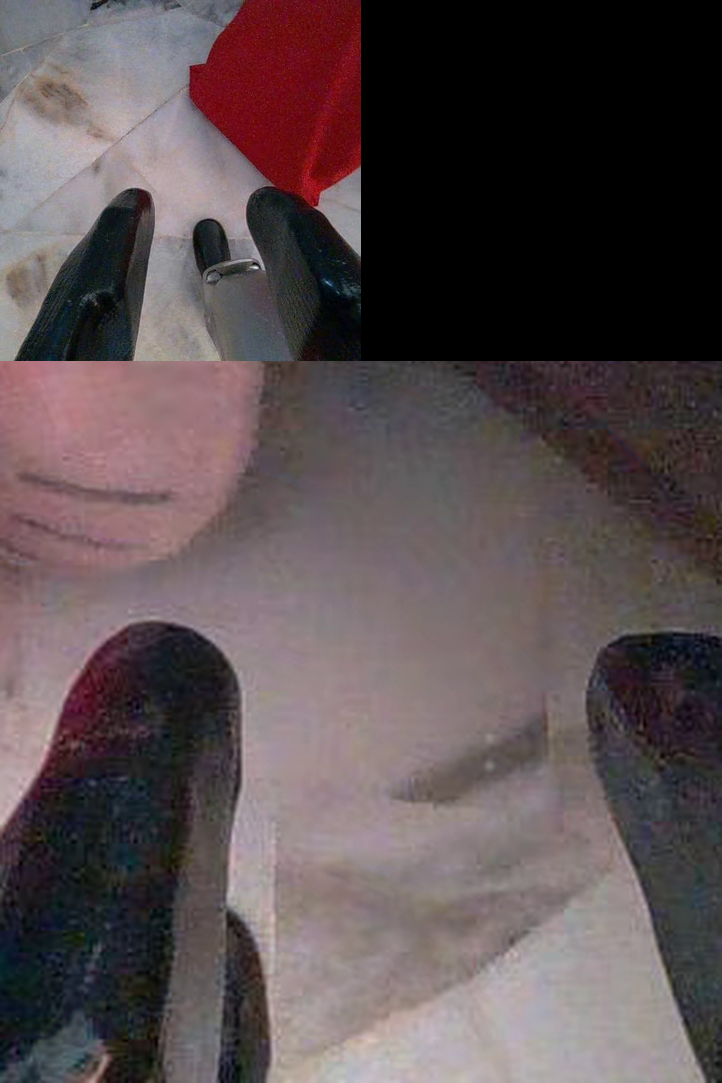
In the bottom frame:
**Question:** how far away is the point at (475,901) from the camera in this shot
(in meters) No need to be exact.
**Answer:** About 0.65 meters.

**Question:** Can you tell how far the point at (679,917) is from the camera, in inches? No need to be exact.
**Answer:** About 3 inches.

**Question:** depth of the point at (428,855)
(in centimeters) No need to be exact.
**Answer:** About 65 centimeters.

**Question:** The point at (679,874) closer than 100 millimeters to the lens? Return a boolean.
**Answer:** True

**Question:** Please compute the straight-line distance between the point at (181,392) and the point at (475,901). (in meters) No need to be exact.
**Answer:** About 0.35 meters.

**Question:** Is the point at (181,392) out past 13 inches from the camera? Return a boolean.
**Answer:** True

